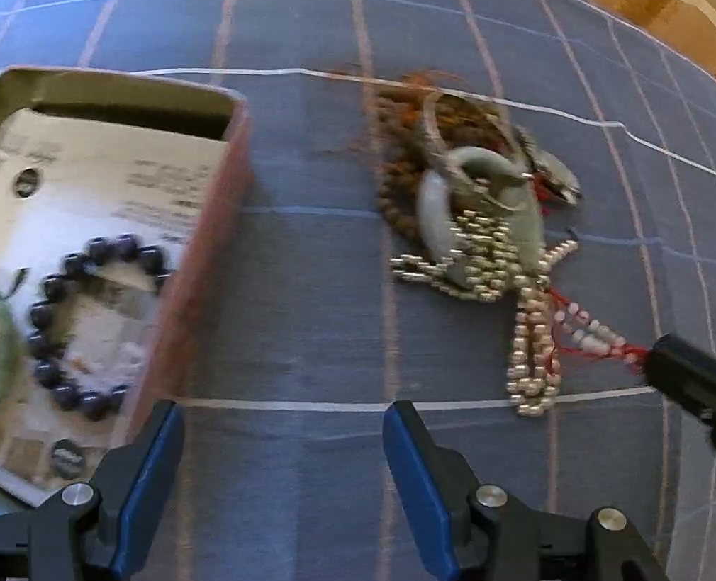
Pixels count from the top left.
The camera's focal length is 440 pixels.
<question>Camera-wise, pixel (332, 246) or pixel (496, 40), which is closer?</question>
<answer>pixel (332, 246)</answer>
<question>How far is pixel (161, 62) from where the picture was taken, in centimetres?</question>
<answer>21.7 centimetres</answer>
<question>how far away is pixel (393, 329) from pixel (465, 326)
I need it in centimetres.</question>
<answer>3.7 centimetres</answer>
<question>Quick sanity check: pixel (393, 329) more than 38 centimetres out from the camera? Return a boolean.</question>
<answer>false</answer>
